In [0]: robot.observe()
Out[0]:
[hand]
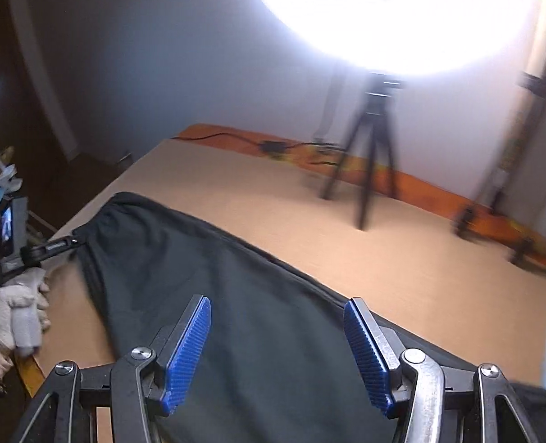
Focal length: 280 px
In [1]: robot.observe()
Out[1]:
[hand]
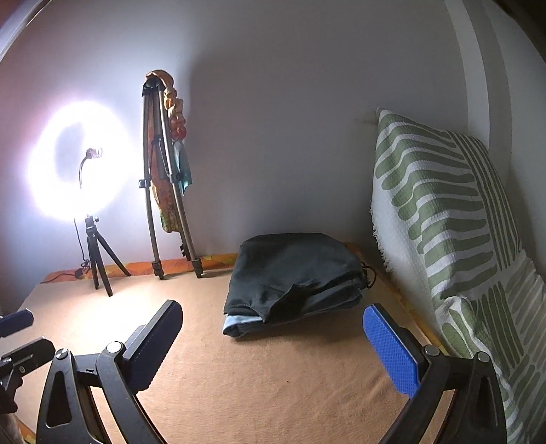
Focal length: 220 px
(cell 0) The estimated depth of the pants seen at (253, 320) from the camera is 11.6 inches.
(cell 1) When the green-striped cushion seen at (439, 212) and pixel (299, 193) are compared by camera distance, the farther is pixel (299, 193).
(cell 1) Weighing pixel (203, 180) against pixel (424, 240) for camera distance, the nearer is pixel (424, 240).
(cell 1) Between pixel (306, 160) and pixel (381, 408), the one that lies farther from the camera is pixel (306, 160).
